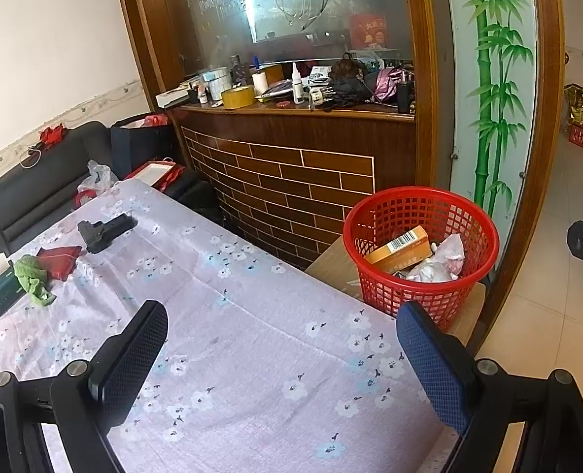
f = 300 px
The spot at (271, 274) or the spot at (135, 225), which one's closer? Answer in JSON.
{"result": "spot at (271, 274)"}

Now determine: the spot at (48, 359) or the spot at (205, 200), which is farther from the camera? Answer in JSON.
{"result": "spot at (205, 200)"}

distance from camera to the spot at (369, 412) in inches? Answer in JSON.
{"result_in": 9.2}

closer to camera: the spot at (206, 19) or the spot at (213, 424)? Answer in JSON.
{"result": "spot at (213, 424)"}

